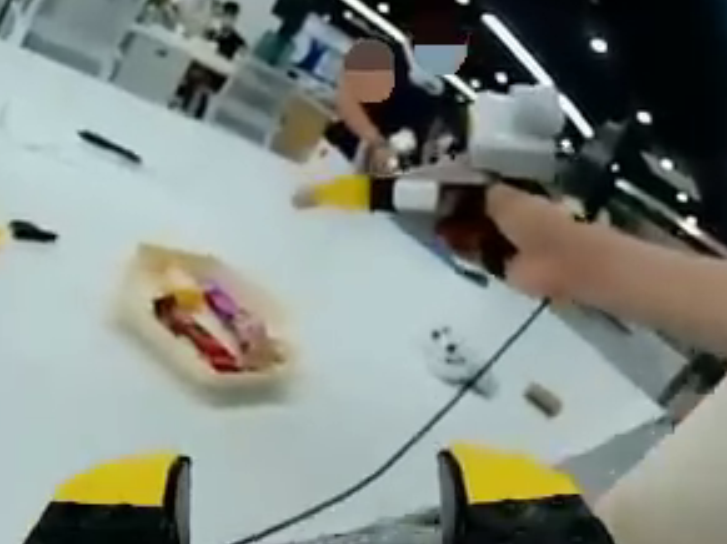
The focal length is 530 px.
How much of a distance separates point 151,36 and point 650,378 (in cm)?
472.5

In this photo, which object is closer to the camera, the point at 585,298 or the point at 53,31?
the point at 585,298

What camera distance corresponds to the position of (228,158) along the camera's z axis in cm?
119.9

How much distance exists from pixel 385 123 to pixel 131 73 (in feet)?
5.728

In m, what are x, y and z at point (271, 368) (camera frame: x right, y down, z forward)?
(-0.090, 0.097, 0.518)

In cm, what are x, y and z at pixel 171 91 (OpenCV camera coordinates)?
(-114.8, -107.6, 290.3)

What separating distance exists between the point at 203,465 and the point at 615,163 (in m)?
2.149

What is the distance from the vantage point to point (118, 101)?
1.077 meters

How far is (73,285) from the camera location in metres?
0.446

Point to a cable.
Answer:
[378,470]

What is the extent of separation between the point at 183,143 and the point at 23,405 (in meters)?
0.883

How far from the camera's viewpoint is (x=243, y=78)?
10.457ft

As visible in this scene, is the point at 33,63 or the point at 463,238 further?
the point at 33,63

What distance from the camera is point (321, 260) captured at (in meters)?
0.952

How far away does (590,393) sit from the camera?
1243mm

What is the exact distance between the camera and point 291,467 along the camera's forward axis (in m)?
0.429

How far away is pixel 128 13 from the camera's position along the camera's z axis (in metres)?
2.026

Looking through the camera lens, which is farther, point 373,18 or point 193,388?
point 373,18
